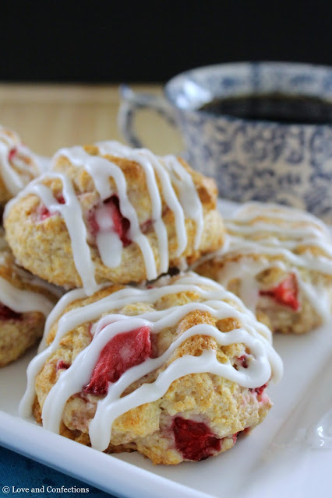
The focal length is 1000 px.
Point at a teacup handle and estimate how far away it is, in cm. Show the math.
Position in the image: (135, 106)
Edge pixels: (118, 121), (166, 100)
Apparent size = sqrt((166 - 118)^2 + (121 - 100)^2) = 52 px
Physical size: about 2.8 cm
Depth = focal length * physical size / apparent size = 1000 * 2.8 / 52 = 53.8 cm
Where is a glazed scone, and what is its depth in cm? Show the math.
Position in the image: (153, 370)
Edge pixels: (30, 375), (280, 363)
Apparent size = sqrt((280 - 30)^2 + (375 - 363)^2) = 250 px
Physical size: about 7.1 cm
Depth = focal length * physical size / apparent size = 1000 * 7.1 / 250 = 28.4 cm
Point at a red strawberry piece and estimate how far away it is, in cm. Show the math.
Position in the image: (119, 359)
Edge pixels: (86, 392), (149, 328)
Apparent size = sqrt((149 - 86)^2 + (392 - 328)^2) = 90 px
Physical size: about 2.6 cm
Depth = focal length * physical size / apparent size = 1000 * 2.6 / 90 = 28.9 cm
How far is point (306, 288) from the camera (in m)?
0.345
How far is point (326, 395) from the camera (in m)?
0.318
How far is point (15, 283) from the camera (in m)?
0.326
